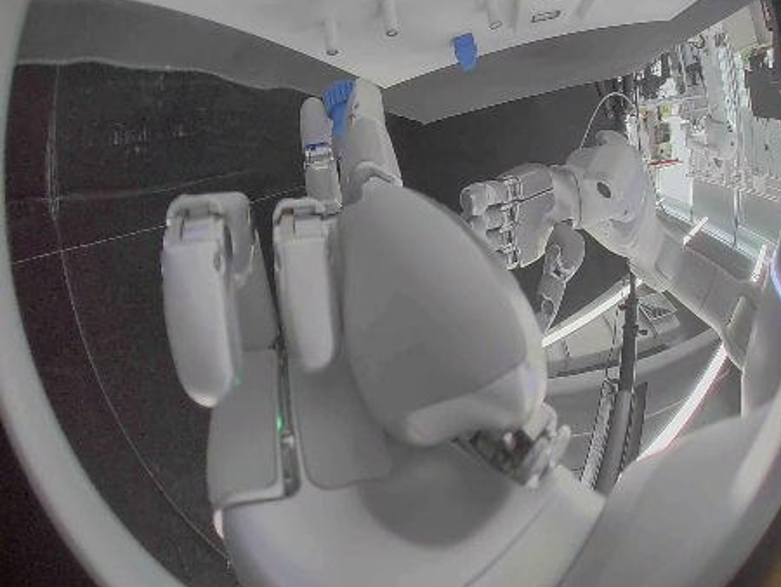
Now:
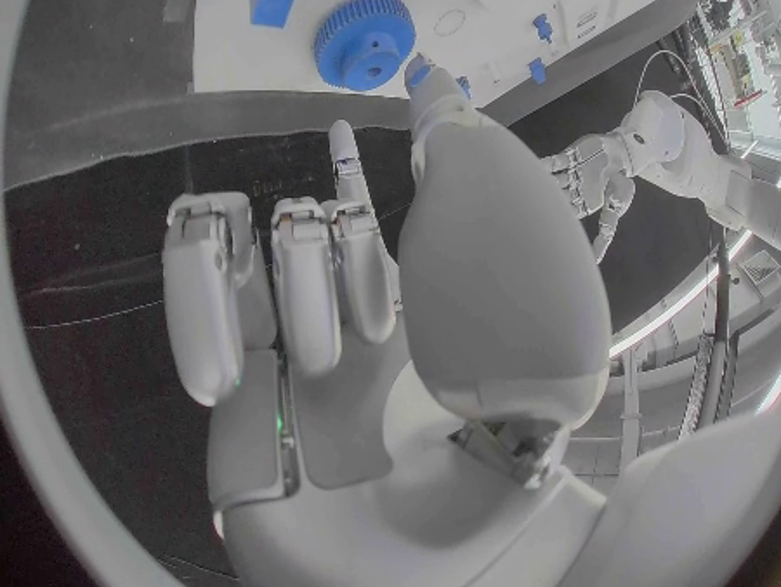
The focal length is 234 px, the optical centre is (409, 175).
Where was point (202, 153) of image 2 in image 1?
[66, 79]
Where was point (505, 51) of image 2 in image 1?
out of view
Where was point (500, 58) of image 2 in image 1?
[406, 0]
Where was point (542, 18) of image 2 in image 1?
out of view
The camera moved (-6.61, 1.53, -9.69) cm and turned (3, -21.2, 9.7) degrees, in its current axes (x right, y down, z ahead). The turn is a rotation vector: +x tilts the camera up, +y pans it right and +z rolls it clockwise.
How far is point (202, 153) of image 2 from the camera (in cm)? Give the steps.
Match in image 1: (66, 79)
Lens distortion: too large to triangulate
Depth ~ 46.8 cm
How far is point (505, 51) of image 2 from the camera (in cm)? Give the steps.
Match in image 1: out of view, so can't triangulate
Depth ~ 22.2 cm
